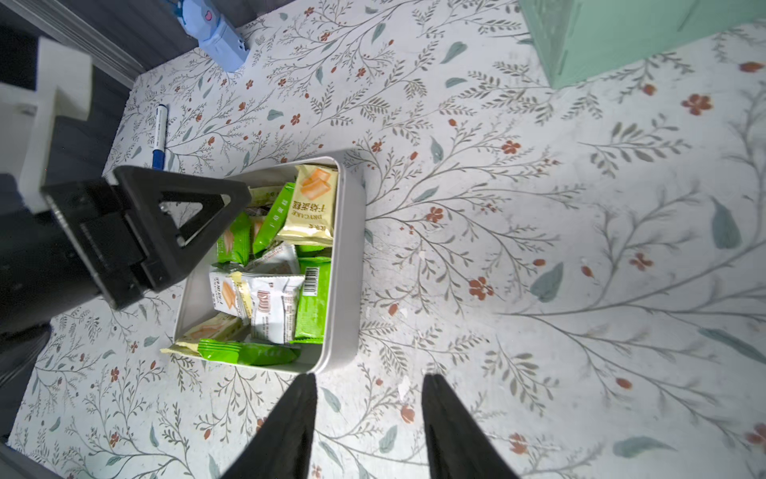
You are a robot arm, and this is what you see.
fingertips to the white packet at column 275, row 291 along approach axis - 12.9 cm
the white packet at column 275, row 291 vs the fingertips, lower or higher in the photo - higher
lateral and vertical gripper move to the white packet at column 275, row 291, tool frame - 8.7 cm to the left / 6.1 cm down
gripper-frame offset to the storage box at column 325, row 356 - 3.7 cm to the left / 8.7 cm down / 8.6 cm forward
